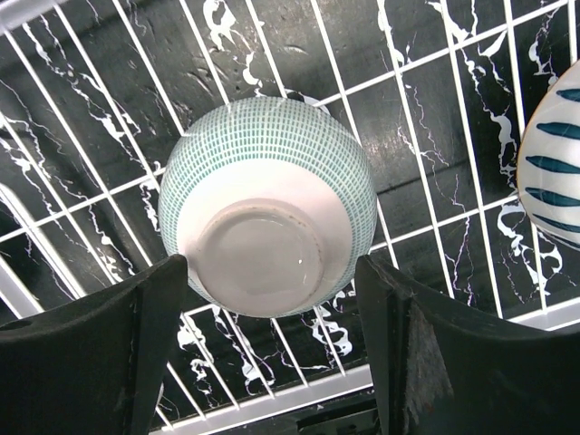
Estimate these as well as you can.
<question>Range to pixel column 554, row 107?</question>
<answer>About 15.7cm.</answer>
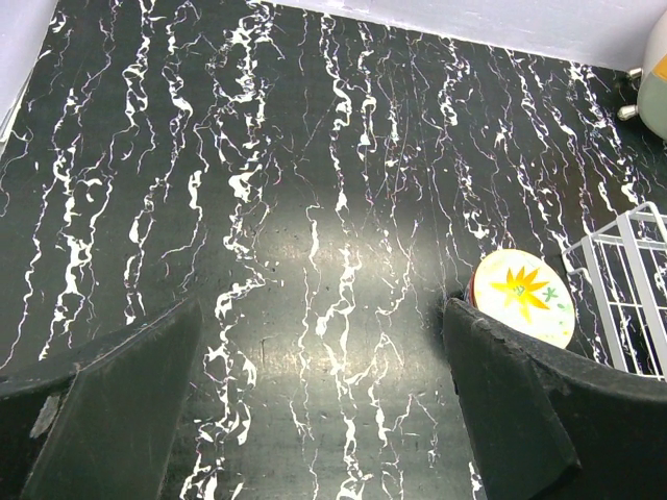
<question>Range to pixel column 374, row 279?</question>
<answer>About 48.0cm.</answer>
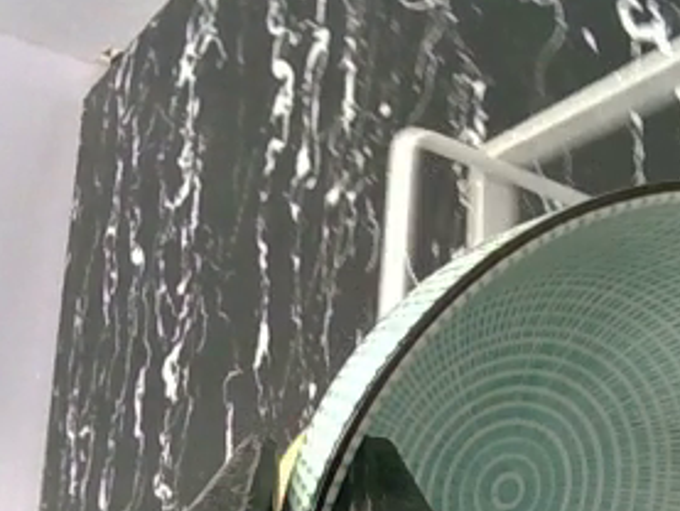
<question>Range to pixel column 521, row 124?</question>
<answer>About 42.0cm.</answer>
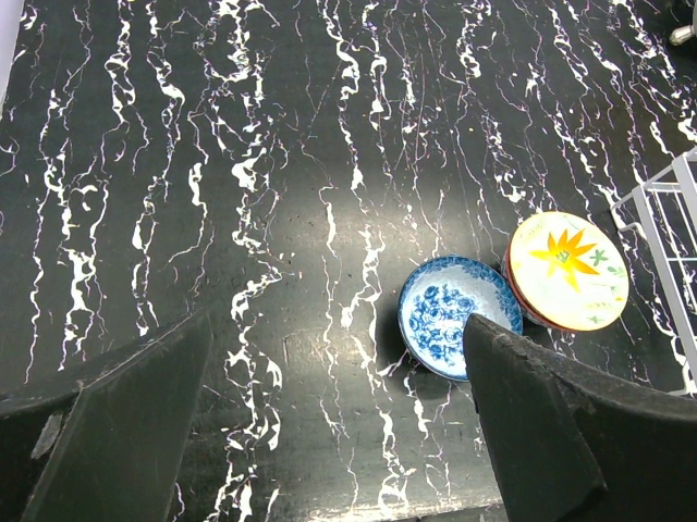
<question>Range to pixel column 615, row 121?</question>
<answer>About 57.2cm.</answer>
